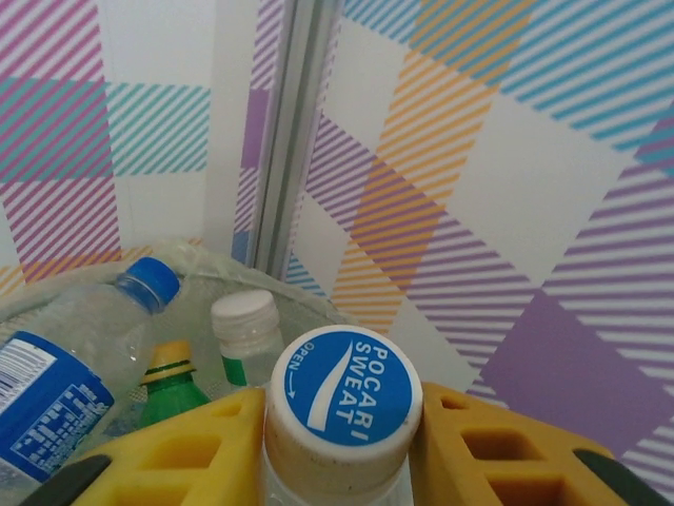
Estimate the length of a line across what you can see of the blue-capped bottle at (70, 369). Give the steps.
Physical size ≈ 5.5 cm
Edges: (29, 324), (107, 410)
Size in pixels = √((107 − 29)² + (410 − 324)²) = 116 px
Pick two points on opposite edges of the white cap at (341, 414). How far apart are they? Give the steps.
Physical size ≈ 2.9 cm
Edges: (268, 410), (419, 420)
Size in pixels = √((419 − 268)² + (420 − 410)²) = 151 px
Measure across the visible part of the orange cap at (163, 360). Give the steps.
Physical size ≈ 1.9 cm
Edges: (159, 344), (168, 376)
Size in pixels = √((168 − 159)² + (376 − 344)²) = 33 px
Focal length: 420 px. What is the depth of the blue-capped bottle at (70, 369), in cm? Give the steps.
Distance = focal length × physical size ÷ size in pixels = 420 × 5.5 ÷ 116 = 19.9 cm
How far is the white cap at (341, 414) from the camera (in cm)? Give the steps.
Distance = focal length × physical size ÷ size in pixels = 420 × 2.9 ÷ 151 = 8.1 cm
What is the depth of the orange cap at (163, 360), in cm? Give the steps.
Distance = focal length × physical size ÷ size in pixels = 420 × 1.9 ÷ 33 = 24.2 cm
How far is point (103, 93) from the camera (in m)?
0.340
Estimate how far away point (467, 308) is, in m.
0.303
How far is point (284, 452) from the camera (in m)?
0.077
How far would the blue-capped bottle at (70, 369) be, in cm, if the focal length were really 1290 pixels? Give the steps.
Distance = focal length × physical size ÷ size in pixels = 1290 × 5.5 ÷ 116 = 61.2 cm
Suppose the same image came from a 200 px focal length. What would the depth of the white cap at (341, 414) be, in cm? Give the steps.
Distance = focal length × physical size ÷ size in pixels = 200 × 2.9 ÷ 151 = 3.8 cm
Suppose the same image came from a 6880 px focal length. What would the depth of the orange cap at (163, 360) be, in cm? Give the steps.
Distance = focal length × physical size ÷ size in pixels = 6880 × 1.9 ÷ 33 = 396.1 cm
